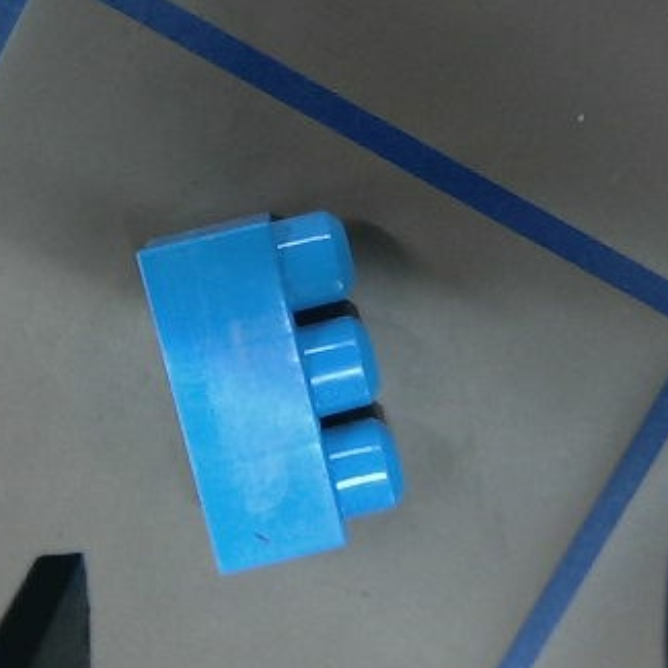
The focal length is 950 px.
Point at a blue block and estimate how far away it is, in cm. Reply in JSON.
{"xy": [255, 377], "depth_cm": 26.1}
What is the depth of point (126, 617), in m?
0.302
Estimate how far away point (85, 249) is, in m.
0.287
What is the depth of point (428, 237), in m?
0.289
